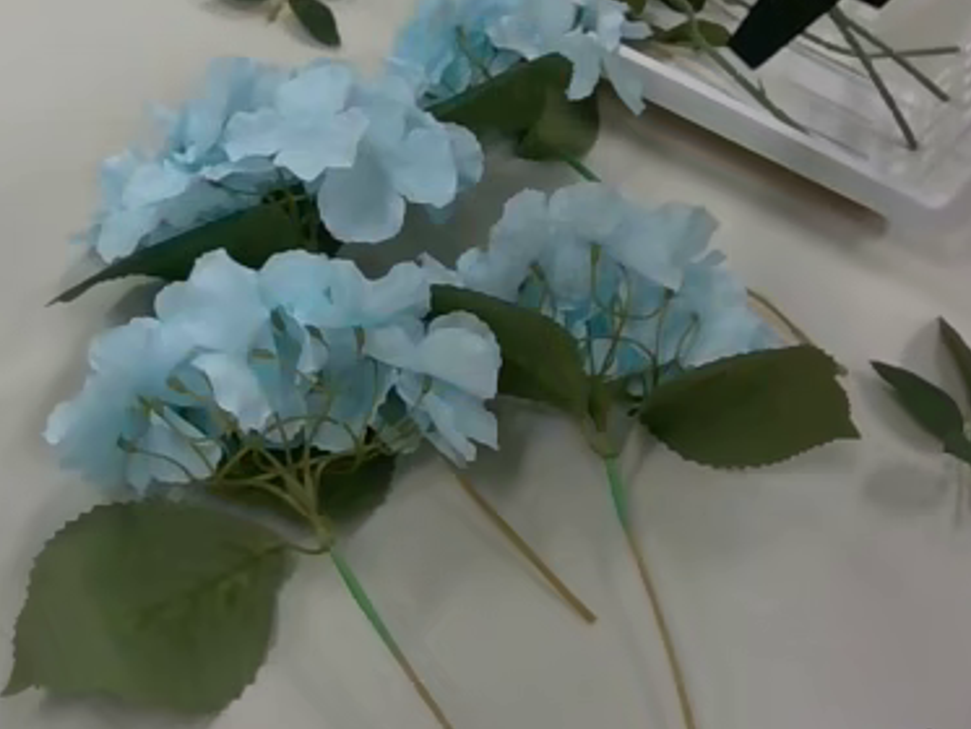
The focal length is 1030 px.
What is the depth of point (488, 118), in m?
0.538
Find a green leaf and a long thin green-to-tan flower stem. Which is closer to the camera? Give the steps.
Green leaf: at (139, 605), depth ≈ 35.7 cm
Long thin green-to-tan flower stem: at (350, 581), depth ≈ 40.1 cm
Comparison: 35.7 < 40.1
Answer: green leaf
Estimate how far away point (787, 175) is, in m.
0.669
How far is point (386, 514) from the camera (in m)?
0.426
